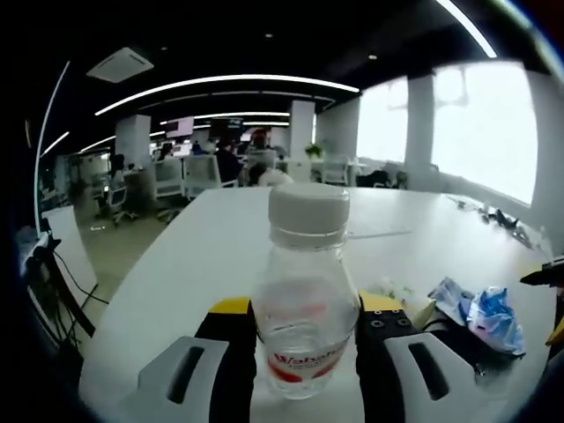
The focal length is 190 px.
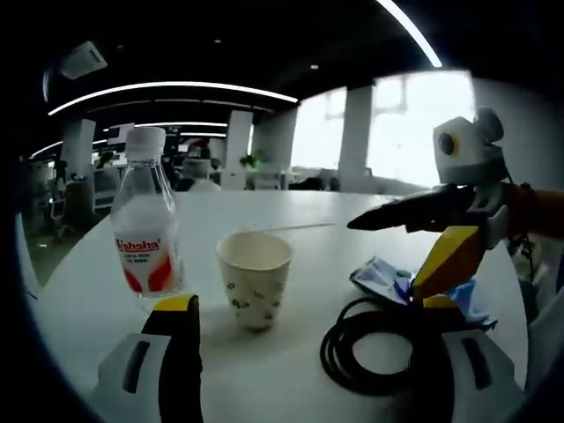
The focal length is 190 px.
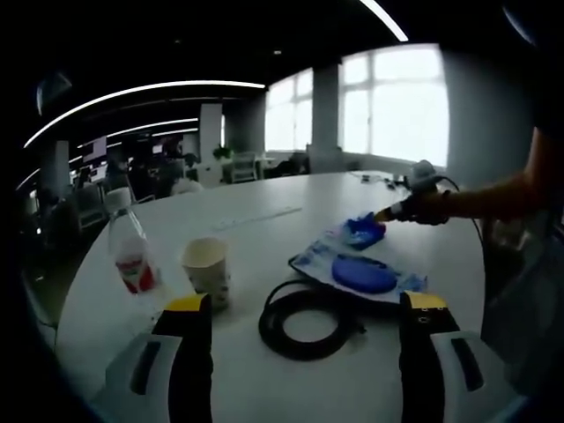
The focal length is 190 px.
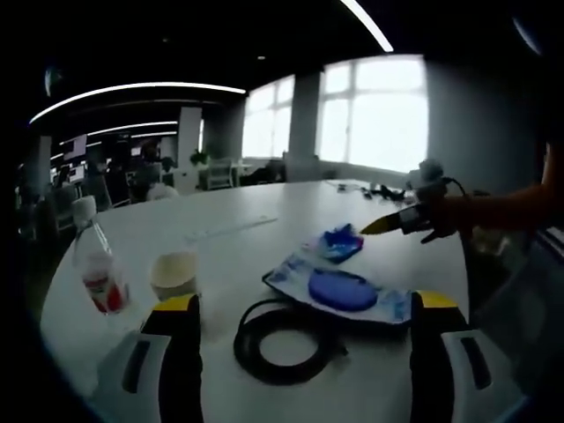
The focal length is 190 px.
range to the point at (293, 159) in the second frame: 4.57 m
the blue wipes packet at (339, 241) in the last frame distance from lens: 0.43 m
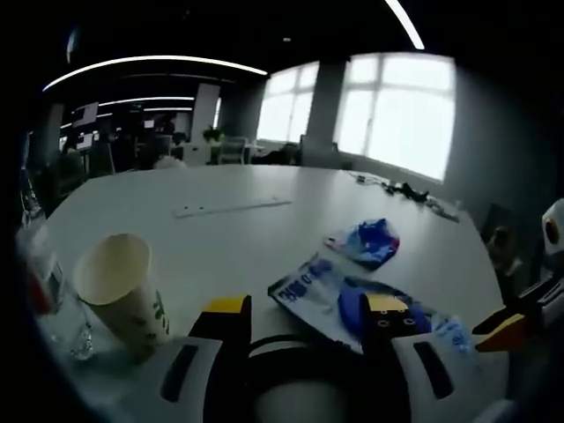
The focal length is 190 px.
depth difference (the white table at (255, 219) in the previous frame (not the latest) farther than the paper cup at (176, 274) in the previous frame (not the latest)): 0.40 m
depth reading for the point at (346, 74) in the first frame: 3.26 m
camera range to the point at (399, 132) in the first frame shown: 2.91 m
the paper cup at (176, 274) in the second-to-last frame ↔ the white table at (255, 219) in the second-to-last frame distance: 0.40 m
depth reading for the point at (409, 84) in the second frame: 1.91 m
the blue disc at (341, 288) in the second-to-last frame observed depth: 0.26 m
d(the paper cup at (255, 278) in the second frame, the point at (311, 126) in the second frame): 4.32 m
